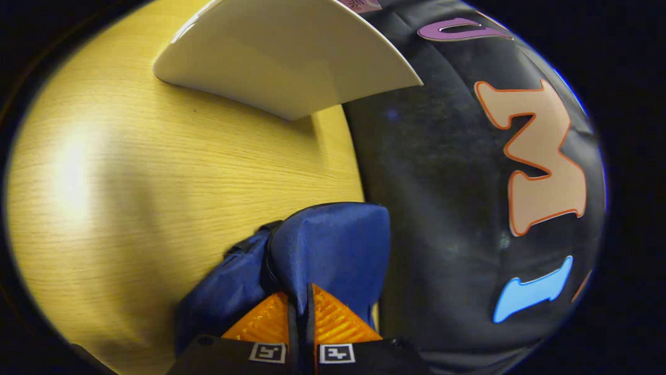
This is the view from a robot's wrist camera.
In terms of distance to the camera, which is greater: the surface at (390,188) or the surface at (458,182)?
The surface at (390,188).
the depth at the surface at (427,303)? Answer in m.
0.387 m.
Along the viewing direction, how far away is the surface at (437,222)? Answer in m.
0.391 m.
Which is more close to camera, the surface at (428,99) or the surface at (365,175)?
The surface at (428,99).
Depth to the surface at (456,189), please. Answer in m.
0.369 m.
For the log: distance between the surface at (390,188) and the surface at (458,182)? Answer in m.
0.162 m.
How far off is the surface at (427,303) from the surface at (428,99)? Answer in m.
0.550 m.
